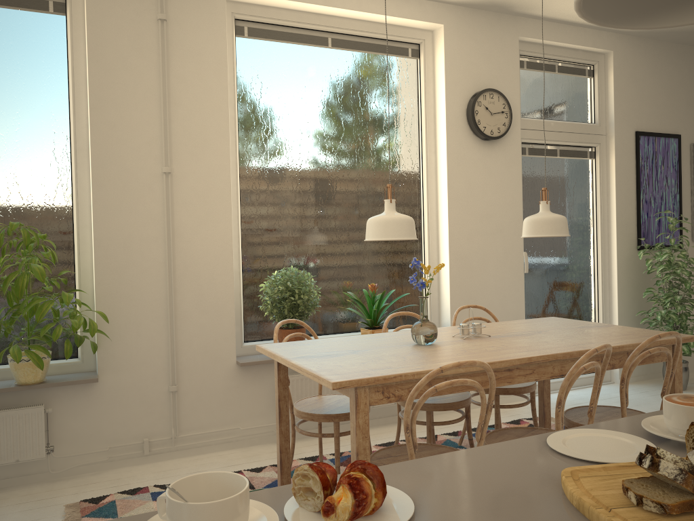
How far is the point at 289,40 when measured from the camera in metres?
3.95

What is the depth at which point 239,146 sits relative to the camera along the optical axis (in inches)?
150

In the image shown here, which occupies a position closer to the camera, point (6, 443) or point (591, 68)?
point (6, 443)

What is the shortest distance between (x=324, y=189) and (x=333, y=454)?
1.71 metres

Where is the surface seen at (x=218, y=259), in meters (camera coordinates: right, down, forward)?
(-0.77, 0.02, 3.59)

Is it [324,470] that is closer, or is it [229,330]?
[324,470]

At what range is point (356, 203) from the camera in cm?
416

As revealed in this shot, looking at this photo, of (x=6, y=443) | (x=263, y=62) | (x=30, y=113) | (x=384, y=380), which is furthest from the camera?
(x=263, y=62)

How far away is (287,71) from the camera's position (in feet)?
12.9

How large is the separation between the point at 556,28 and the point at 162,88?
307 centimetres

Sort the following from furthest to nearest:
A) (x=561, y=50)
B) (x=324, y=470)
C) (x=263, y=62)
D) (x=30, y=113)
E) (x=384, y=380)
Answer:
1. (x=561, y=50)
2. (x=263, y=62)
3. (x=30, y=113)
4. (x=384, y=380)
5. (x=324, y=470)

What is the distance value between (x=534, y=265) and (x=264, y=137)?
2.35 m

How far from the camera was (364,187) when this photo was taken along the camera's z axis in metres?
4.19

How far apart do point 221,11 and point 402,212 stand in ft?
5.84

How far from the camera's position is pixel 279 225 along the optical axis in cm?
393

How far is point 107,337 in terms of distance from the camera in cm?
333

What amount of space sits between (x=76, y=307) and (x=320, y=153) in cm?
179

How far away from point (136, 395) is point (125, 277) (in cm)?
67

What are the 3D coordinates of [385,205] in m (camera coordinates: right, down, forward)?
(0.17, -0.22, 2.55)

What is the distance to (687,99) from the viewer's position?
17.5ft

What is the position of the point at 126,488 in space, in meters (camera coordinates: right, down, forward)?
(-1.13, 1.18, 3.07)

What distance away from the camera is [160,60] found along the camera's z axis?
3419 millimetres

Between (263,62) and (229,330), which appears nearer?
(229,330)
